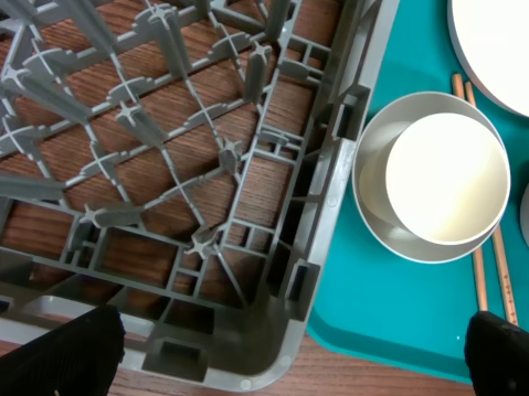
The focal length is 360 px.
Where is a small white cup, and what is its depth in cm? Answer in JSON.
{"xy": [435, 175], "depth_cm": 20.8}
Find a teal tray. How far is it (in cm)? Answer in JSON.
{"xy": [394, 309], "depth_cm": 29.2}
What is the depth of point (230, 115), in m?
0.271
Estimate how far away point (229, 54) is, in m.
0.261
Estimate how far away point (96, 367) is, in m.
0.083
